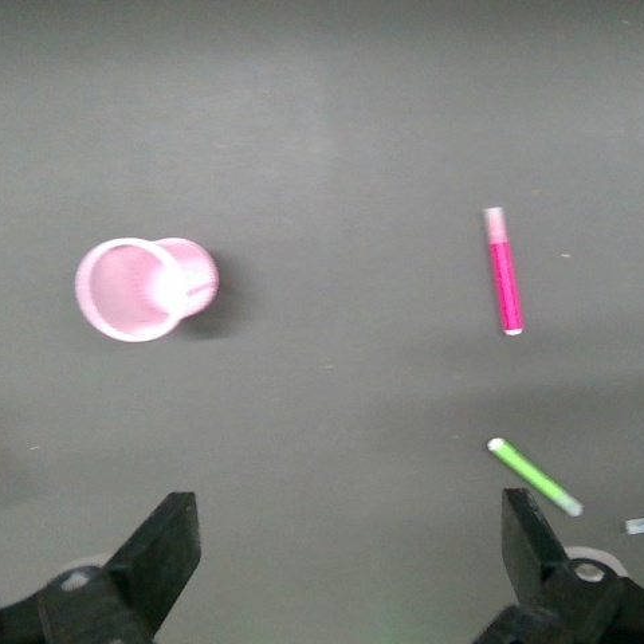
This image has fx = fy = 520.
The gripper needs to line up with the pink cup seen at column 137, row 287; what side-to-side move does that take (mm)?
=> left by 243
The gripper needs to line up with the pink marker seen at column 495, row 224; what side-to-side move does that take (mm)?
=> right by 122
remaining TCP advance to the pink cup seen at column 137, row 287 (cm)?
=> 37.0
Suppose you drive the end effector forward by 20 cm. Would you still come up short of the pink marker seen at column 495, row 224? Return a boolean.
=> true
